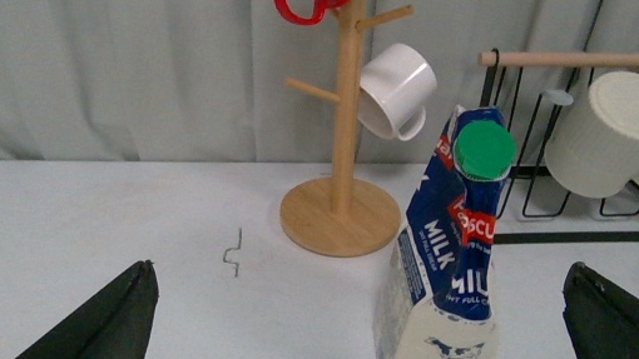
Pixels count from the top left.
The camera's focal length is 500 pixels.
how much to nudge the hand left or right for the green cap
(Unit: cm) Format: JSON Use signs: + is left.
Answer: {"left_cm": -8.5}
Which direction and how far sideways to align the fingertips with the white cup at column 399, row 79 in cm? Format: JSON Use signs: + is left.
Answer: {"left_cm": -7.7}
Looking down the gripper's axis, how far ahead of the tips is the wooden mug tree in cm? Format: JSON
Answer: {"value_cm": 34.1}
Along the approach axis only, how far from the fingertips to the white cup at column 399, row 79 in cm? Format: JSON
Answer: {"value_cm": 35.7}
